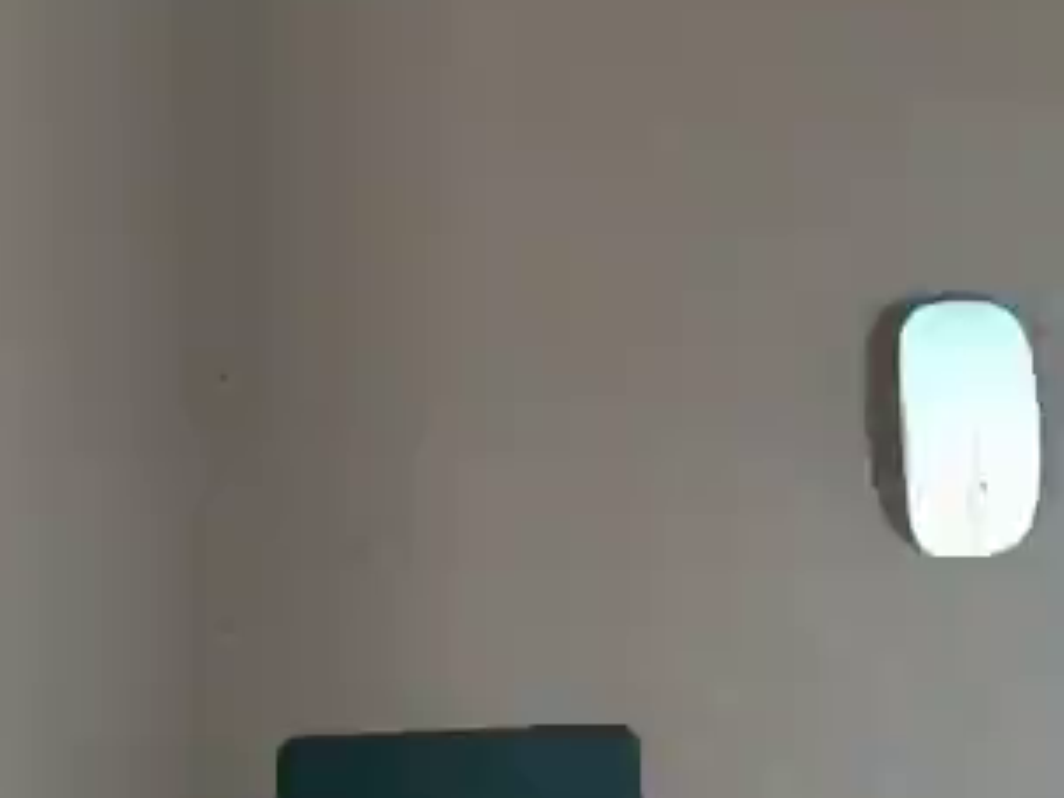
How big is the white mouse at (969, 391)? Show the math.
True size ≈ 11.1 cm
Edges: (969, 302), (969, 554)
Size in pixels = 554 - 302 = 252 px
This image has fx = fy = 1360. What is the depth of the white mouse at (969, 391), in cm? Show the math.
Distance = focal length · true size / size in pixels = 1360 · 11.1 / 252 = 59.9 cm
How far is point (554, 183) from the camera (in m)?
0.607
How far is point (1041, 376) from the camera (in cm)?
60.6
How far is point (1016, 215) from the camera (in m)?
0.606
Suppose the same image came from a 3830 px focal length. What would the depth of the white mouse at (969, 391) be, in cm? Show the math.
Distance = focal length · true size / size in pixels = 3830 · 11.1 / 252 = 168.7 cm
